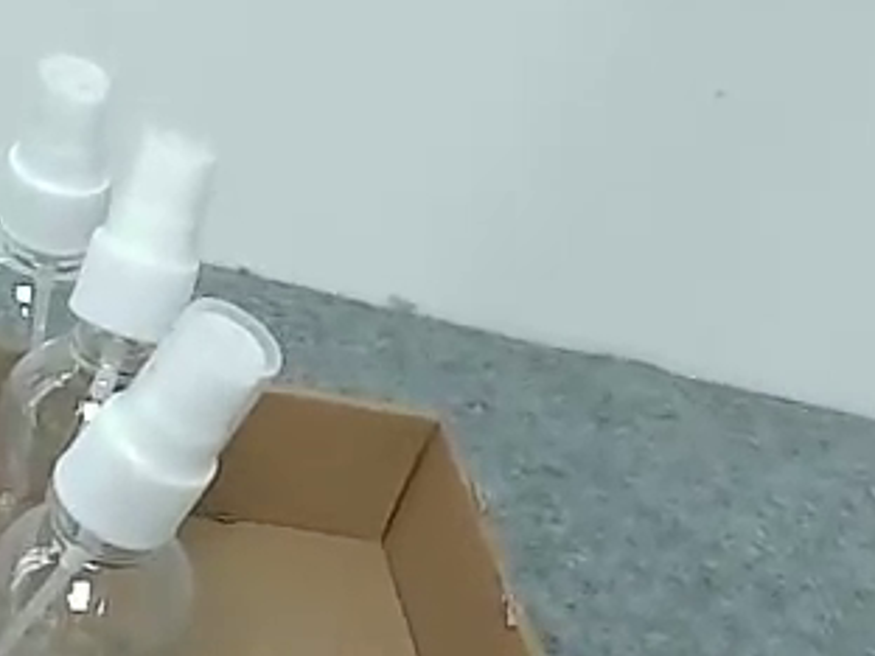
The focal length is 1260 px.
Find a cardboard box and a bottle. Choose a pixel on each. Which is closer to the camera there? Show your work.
Cardboard box: at (337, 539), depth ≈ 40.4 cm
Bottle: at (74, 615), depth ≈ 22.8 cm
Comparison: 22.8 < 40.4
Answer: bottle
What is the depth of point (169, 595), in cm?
23.5
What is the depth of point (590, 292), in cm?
57.6
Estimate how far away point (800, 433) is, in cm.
60.4
